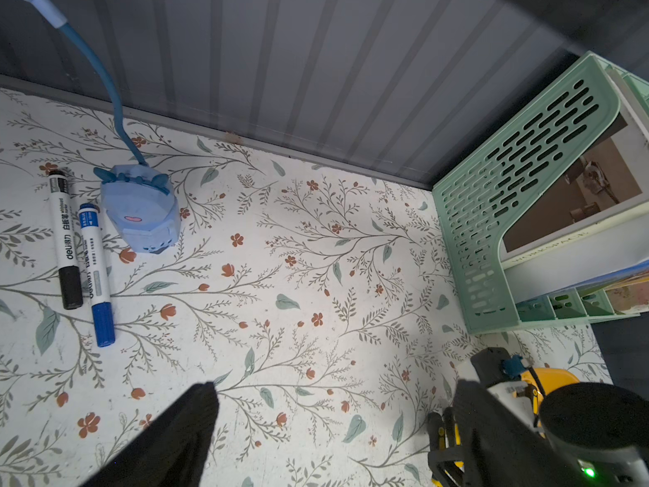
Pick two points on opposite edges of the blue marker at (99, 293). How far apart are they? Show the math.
Real span ≈ 14.0 cm
Edge pixels: (86, 203), (107, 346)
Span in the image = √((107 - 86)² + (346 - 203)²) = 145 px
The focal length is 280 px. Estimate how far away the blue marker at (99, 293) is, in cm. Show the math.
Depth = focal length × real span / span in the image = 280 × 14.0 / 145 = 27.0 cm
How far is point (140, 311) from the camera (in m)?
0.288
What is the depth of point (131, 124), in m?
0.361
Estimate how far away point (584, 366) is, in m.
0.506
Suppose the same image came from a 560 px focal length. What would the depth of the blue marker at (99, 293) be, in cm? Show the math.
Depth = focal length × real span / span in the image = 560 × 14.0 / 145 = 54.1 cm
